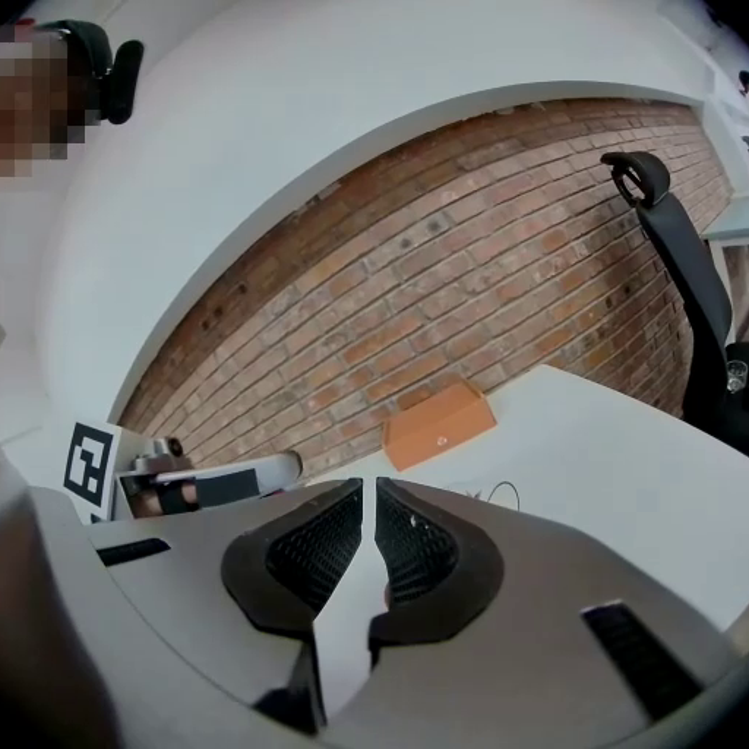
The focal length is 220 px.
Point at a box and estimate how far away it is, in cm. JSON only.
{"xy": [438, 424], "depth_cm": 44.1}
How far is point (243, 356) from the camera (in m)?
0.644
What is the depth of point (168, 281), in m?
0.473
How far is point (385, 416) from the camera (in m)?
0.610
